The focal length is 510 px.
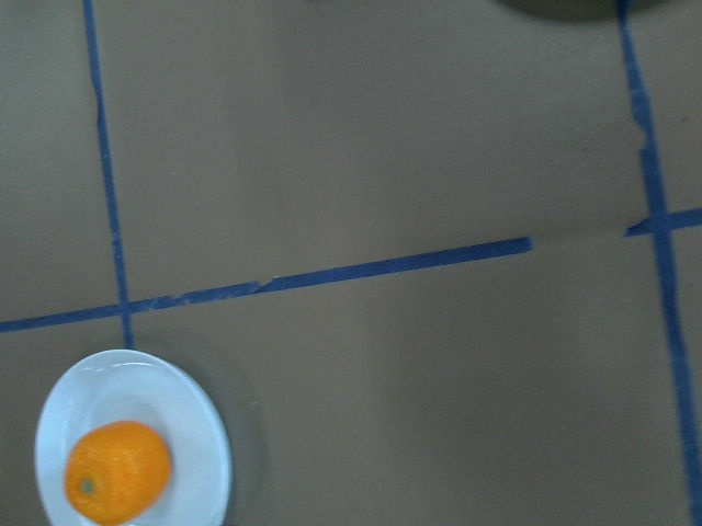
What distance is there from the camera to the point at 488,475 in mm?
331

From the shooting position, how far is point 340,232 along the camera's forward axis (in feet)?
1.195

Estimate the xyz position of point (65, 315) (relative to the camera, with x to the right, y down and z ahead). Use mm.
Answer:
(-252, 47, 446)

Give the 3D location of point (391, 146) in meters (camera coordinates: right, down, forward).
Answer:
(0.027, -0.080, 0.353)

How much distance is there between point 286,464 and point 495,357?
173mm

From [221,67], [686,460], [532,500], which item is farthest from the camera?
[221,67]

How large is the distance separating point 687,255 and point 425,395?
181mm

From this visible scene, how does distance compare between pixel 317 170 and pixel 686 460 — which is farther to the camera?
pixel 317 170

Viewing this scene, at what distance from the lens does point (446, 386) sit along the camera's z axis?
34.0 centimetres

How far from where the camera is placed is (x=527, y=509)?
0.323 meters

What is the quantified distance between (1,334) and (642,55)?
22.11 inches

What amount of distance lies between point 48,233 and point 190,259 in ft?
0.497

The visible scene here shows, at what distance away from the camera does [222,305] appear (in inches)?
15.54

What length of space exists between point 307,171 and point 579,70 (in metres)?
0.191

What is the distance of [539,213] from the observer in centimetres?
32.2

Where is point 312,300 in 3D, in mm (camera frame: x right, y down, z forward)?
(-30, 29, 371)

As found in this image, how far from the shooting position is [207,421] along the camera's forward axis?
0.393m

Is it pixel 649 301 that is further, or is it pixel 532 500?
pixel 532 500

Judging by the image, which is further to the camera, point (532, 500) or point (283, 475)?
point (283, 475)

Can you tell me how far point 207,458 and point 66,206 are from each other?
25.1cm

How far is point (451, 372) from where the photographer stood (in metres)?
0.339

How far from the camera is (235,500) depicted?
1.276 feet

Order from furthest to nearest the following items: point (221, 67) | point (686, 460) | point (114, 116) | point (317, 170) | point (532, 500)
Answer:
1. point (114, 116)
2. point (221, 67)
3. point (317, 170)
4. point (532, 500)
5. point (686, 460)
